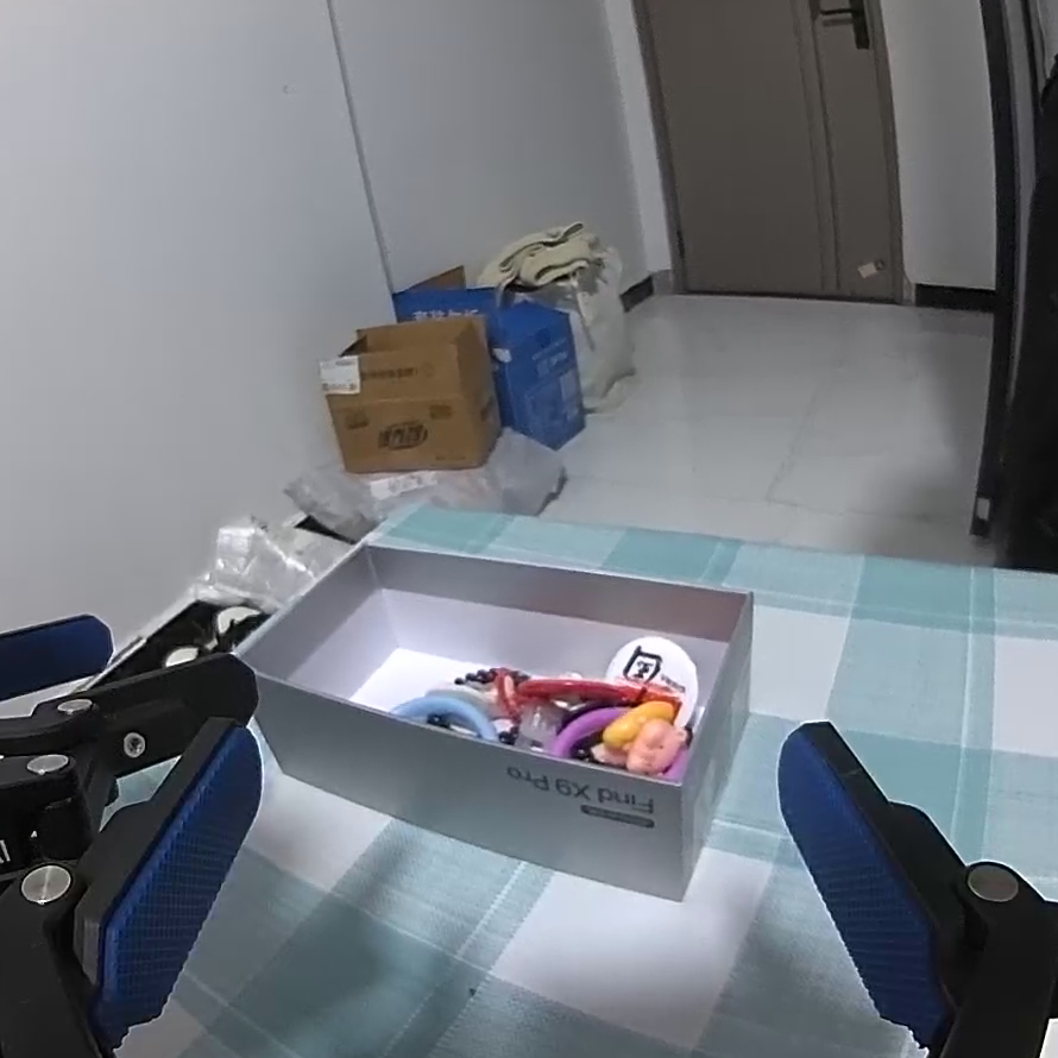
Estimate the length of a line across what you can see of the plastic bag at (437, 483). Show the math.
Physical span: about 48.4 cm
Opposite edges: (296, 503), (564, 467)
Span in the image = sqrt((564 - 296)^2 + (503 - 467)^2) = 270 px
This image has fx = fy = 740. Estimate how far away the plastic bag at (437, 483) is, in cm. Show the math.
Distance from the camera = focal length * physical span / span in the image = 740 * 48.4 / 270 = 132.7 cm
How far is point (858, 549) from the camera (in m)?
1.065
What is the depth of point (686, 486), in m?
1.330
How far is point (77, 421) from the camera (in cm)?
90.3
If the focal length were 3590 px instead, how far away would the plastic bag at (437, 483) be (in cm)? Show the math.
Distance from the camera = focal length * physical span / span in the image = 3590 * 48.4 / 270 = 643.5 cm
